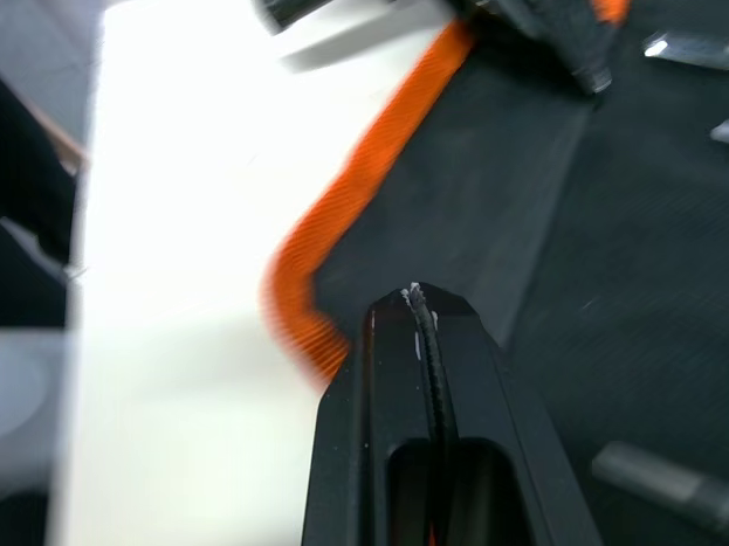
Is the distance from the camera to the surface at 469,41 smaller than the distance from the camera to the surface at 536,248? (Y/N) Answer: N
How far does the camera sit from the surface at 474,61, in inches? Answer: 4.9 in
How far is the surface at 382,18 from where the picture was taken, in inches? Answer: 5.1 in
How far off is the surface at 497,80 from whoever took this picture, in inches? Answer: 4.7 in
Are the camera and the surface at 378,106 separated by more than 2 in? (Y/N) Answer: Y
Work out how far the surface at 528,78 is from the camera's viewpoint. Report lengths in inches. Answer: 4.7 in
